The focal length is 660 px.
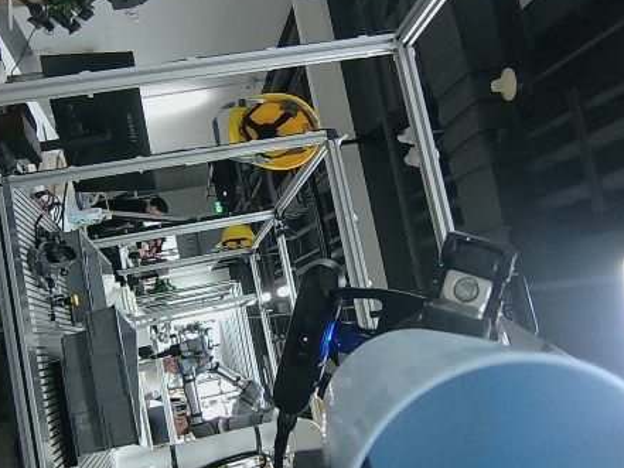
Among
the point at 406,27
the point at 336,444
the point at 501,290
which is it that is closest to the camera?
the point at 336,444

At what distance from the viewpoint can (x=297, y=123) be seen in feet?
6.558

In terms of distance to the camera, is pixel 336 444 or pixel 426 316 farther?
pixel 426 316

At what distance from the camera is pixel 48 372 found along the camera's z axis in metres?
1.776

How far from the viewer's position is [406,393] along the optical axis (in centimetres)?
14.6

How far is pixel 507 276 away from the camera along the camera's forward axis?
0.245 m

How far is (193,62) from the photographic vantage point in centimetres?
124.1

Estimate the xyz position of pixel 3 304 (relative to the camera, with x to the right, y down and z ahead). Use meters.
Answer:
(-0.801, 0.184, 1.662)

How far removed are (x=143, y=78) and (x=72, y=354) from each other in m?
0.929

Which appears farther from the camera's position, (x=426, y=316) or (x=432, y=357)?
(x=426, y=316)

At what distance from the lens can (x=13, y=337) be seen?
1639 millimetres

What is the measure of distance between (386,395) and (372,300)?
0.259 metres

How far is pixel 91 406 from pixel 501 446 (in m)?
1.774

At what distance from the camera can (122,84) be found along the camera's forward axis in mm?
1218

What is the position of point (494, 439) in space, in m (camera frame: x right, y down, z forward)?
(0.052, 0.059, 0.190)

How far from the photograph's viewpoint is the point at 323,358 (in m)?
0.365

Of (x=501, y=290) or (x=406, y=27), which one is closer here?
(x=501, y=290)

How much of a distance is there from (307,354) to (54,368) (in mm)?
1651

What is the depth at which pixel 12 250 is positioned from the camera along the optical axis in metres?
1.688

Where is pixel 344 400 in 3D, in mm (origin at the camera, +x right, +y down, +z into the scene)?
(8, 44, 171)

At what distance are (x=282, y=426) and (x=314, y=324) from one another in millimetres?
69

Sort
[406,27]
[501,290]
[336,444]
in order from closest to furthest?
[336,444], [501,290], [406,27]

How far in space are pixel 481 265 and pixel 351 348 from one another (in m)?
0.137
